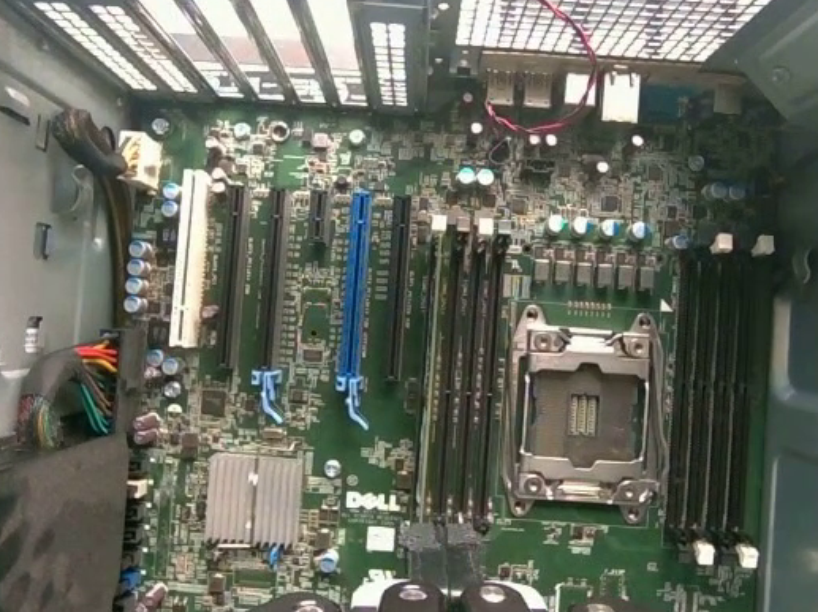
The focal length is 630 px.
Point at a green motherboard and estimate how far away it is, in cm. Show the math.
Location: (352, 397)
Endpoints: (149, 378), (764, 380)
Apparent span = √((764 - 149)² + (380 - 378)²) = 615 px
True span ≈ 30.6 cm
Depth = focal length · true span / apparent span = 630 · 30.6 / 615 = 31.3 cm
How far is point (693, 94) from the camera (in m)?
0.305
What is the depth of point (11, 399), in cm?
24.0
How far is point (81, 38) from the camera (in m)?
0.248
